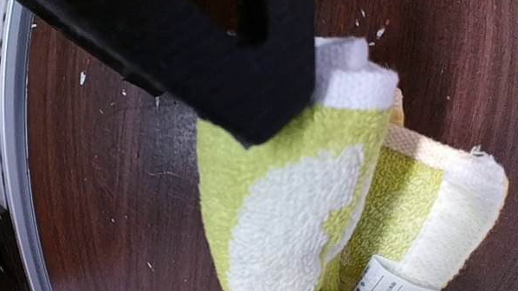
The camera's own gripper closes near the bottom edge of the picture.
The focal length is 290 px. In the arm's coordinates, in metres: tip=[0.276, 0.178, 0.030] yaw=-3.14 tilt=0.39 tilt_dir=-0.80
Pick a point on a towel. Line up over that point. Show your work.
Towel: pixel (347, 187)
Going straight down, the gripper lands at: (281, 253)
Offset right in the picture ~ 0.024 m
Offset up in the picture ~ 0.048 m
Picture right, in the arm's axes = (cos(yaw), sin(yaw)) = (cos(-3.14), sin(-3.14)) = (-1.000, -0.002)
Picture up, in the arm's axes = (-sin(yaw), cos(yaw)) = (0.002, -1.000)
Move = offset right * picture right + offset up * picture up = 0.024 * (-1.000, -0.002) + 0.048 * (0.002, -1.000) = (-0.024, -0.048) m
New position = tip + move = (0.276, 0.178) + (-0.024, -0.048) = (0.252, 0.130) m
Distance to move = sqrt((-0.024)**2 + (-0.048)**2) = 0.054 m
Lined up to begin with (within 0.02 m)? 0.054 >= 0.02, so no
